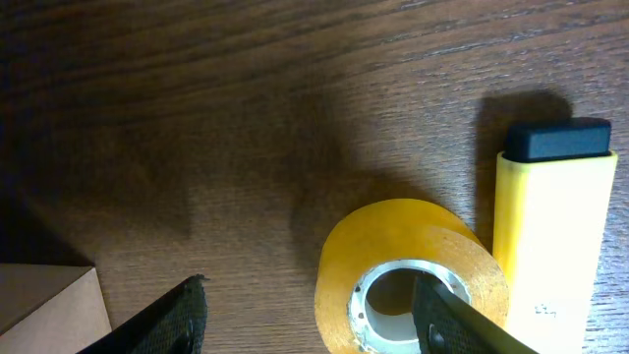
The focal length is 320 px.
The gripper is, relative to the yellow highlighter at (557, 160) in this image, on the left.
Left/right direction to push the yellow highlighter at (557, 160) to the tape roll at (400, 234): left.
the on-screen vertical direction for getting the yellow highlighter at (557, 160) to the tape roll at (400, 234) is down
